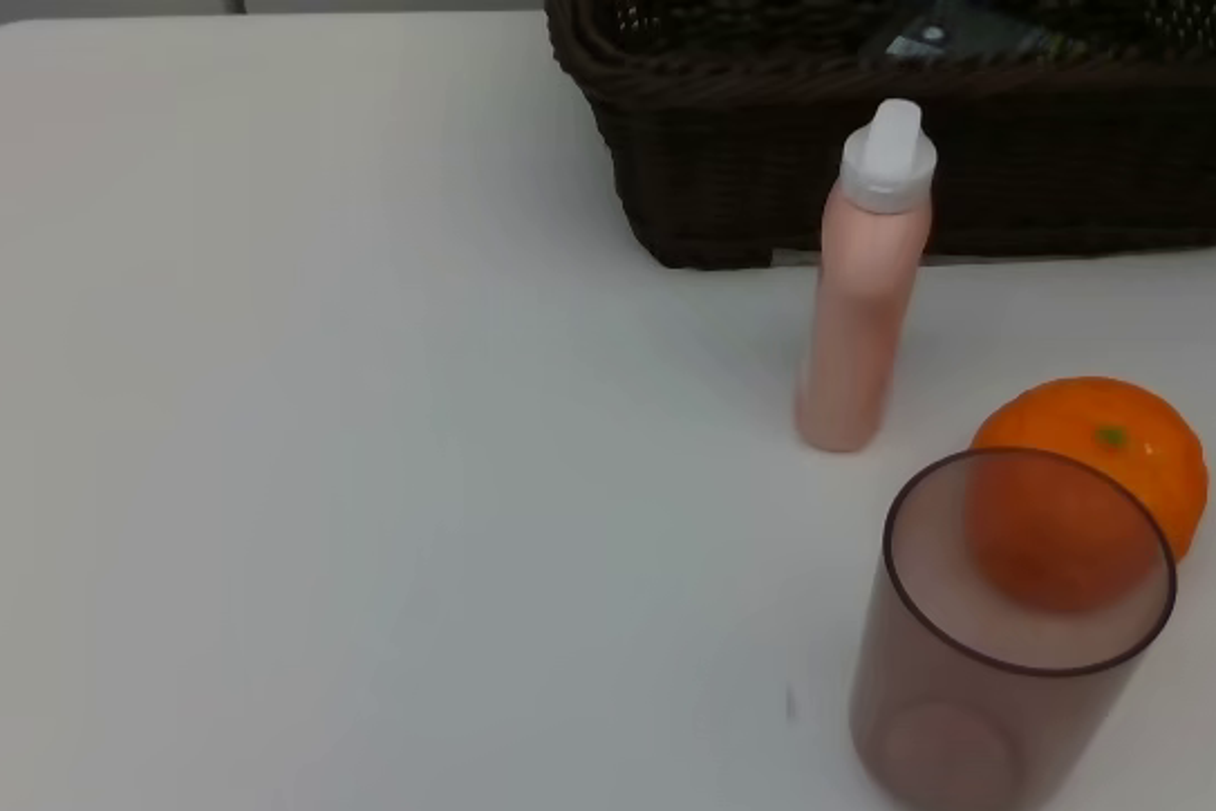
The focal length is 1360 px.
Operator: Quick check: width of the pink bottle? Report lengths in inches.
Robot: 1.2
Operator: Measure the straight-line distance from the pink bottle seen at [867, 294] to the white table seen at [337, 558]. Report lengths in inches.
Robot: 7.7
